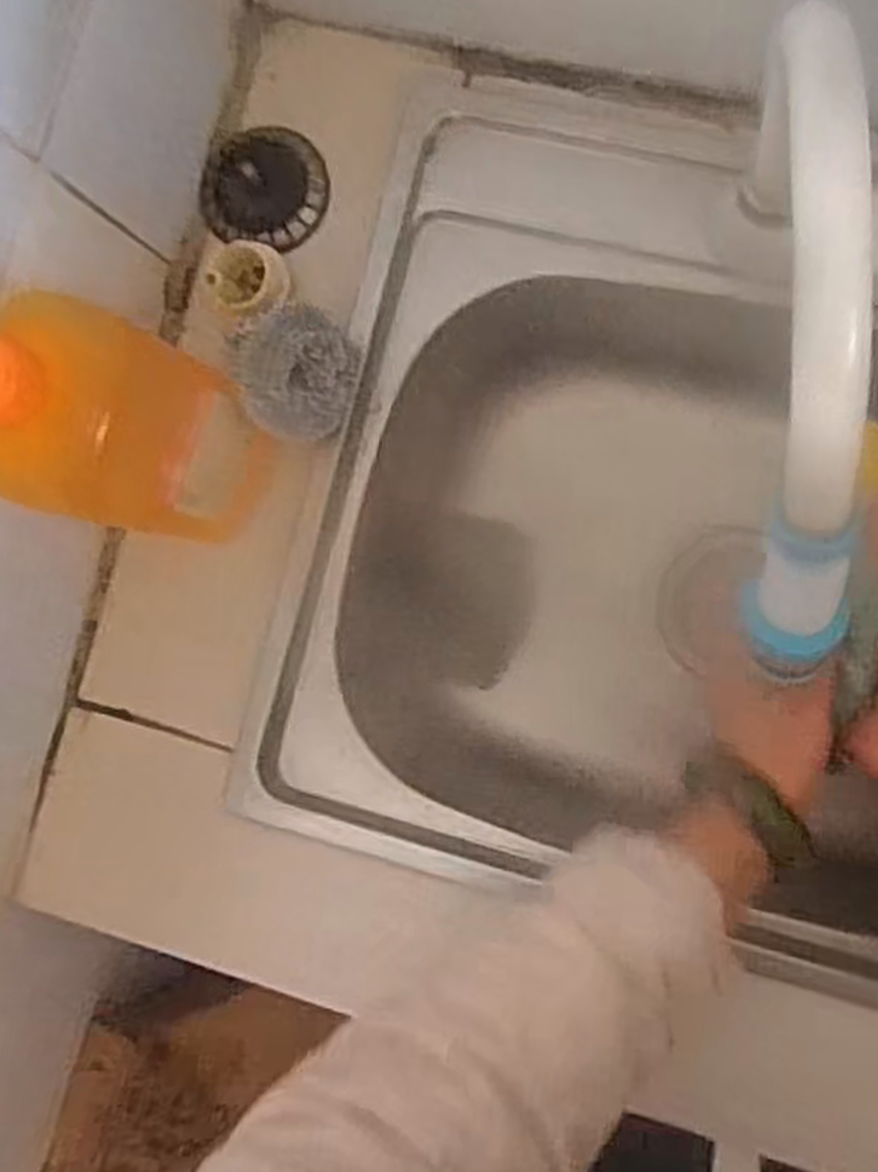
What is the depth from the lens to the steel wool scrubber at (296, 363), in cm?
53.3
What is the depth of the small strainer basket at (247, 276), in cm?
55.4
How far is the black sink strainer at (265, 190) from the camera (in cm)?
56.9
